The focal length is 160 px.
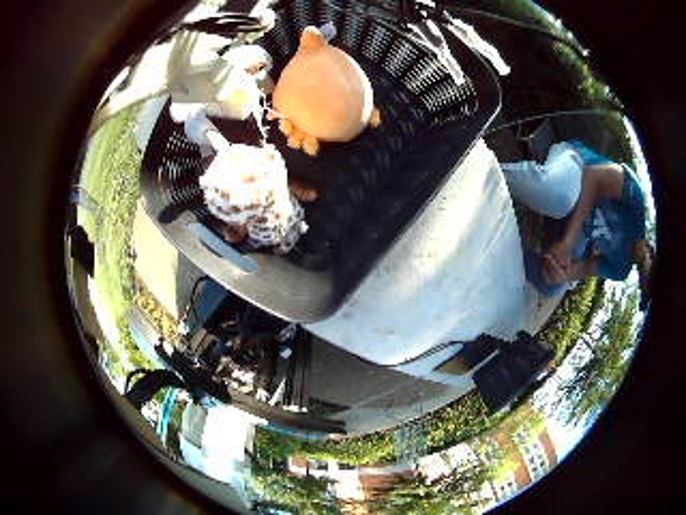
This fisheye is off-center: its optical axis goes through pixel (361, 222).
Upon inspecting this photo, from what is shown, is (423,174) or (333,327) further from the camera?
(333,327)

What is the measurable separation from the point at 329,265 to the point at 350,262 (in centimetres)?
6.2

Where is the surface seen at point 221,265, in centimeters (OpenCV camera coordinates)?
(-14.2, 2.9, 13.5)

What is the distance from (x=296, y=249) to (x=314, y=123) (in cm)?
18.8

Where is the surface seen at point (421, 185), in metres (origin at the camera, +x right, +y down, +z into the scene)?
(0.062, -0.050, 0.148)

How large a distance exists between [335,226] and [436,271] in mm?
237

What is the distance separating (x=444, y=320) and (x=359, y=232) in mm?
386

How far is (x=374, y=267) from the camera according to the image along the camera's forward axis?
14.1 centimetres

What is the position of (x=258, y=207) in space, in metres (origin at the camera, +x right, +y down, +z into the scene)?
(-0.096, -0.029, 0.140)

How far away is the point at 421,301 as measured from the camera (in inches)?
13.74

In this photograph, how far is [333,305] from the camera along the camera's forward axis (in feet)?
0.52

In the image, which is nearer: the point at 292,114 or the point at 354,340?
the point at 292,114

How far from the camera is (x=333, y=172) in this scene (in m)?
0.23

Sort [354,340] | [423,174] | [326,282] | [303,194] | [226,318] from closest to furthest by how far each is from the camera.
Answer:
[423,174] < [326,282] < [303,194] < [226,318] < [354,340]

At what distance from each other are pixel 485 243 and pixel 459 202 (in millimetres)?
145

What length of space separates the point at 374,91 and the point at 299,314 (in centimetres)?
33.1

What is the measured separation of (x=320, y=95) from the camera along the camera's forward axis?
0.12m

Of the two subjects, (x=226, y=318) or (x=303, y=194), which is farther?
(x=226, y=318)

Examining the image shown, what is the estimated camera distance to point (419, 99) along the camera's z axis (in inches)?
8.11

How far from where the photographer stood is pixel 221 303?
0.29 m

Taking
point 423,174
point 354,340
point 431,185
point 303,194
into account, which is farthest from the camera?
point 354,340

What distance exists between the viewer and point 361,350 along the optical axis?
39.3cm

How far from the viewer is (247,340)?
36.2 centimetres
